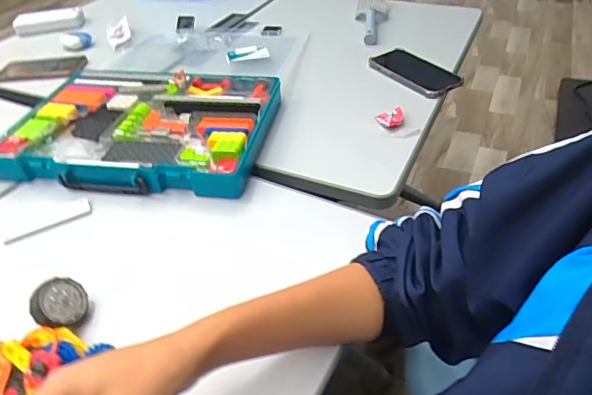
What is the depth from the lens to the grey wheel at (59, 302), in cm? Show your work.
Opposite edges: (29, 302), (89, 302)
True size parallel to the image plane ≈ 5.8 cm
Size in pixels = 89 - 29 = 60 px
Focal length ≈ 460 px
Depth = focal length · true size / size in pixels = 460 · 5.8 / 60 = 44.5 cm
